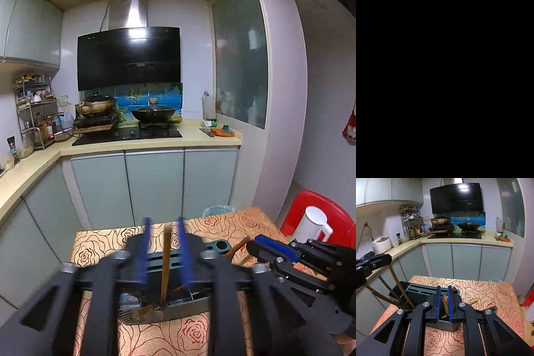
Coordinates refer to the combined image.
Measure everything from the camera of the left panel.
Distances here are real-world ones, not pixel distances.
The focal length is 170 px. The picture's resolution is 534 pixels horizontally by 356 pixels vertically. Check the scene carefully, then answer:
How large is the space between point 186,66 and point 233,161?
92.1cm

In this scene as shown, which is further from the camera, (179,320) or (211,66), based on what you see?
(211,66)

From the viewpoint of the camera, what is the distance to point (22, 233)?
45.7 cm

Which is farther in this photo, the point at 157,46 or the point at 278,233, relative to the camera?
the point at 157,46

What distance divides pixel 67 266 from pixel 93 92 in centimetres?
153.5

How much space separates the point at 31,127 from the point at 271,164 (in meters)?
1.59

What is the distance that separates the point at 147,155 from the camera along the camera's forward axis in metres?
1.00

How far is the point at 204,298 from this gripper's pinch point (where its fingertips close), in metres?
0.18

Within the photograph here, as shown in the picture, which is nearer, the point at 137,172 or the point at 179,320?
the point at 179,320

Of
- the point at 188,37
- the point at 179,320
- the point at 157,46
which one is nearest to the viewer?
the point at 179,320

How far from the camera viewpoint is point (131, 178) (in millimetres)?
1055

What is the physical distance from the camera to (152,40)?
3.262 feet

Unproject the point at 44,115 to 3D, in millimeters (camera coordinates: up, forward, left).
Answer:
(530, 1003, 1085)

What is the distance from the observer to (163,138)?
1.03m

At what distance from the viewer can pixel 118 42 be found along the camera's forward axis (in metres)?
0.95

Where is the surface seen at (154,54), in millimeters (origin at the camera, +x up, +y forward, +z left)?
(979, 1060, 163)

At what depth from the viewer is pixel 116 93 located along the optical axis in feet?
4.12

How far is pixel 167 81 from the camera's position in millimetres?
1201

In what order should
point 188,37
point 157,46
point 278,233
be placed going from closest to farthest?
point 278,233 → point 157,46 → point 188,37

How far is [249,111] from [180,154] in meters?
0.53

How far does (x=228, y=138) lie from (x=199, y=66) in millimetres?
775

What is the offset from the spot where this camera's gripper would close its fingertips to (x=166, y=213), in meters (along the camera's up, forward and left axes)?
(-0.229, 1.112, 0.073)

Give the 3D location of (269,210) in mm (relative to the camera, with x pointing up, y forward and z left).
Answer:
(-217, 1037, -637)

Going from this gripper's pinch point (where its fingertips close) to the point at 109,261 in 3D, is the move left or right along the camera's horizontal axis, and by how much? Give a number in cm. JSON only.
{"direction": "left", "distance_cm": 1.9}

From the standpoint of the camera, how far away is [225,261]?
0.07 metres

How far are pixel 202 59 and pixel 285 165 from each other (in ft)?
3.72

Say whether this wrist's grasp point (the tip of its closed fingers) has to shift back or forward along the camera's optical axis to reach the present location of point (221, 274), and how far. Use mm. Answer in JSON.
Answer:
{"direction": "back", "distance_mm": 68}
